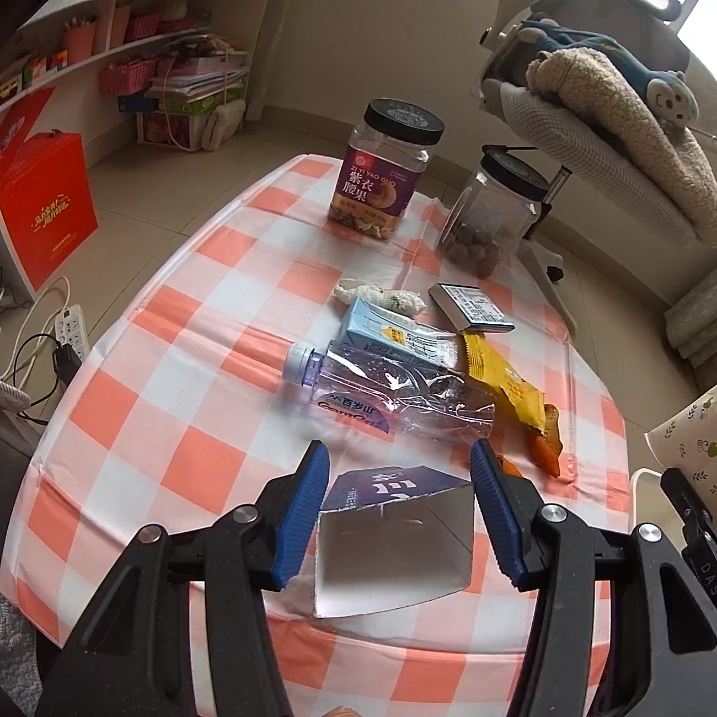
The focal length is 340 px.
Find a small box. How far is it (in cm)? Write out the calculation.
Location: (374, 330)
Edges: (344, 318), (458, 360)
Span in the image = √((458 − 344)² + (360 − 318)²) = 121 px
Actual span ≈ 11.4 cm
Depth = focal length × actual span / span in the image = 340 × 11.4 / 121 = 32.0 cm
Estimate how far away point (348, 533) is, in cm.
9.9
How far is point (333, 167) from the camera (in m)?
0.483
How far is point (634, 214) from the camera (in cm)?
44.2
